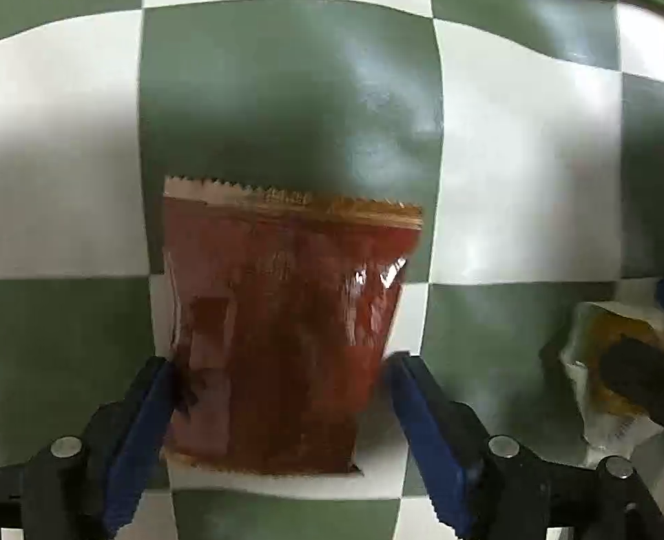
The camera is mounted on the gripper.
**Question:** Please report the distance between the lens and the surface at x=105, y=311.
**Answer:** Approximately 10.8 centimeters.

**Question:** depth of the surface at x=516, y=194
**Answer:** The camera is 12.0 centimeters from the surface at x=516, y=194.

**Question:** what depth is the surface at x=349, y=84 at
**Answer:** About 10.8 centimeters.

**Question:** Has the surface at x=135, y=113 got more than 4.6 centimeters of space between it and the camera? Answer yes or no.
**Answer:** Yes

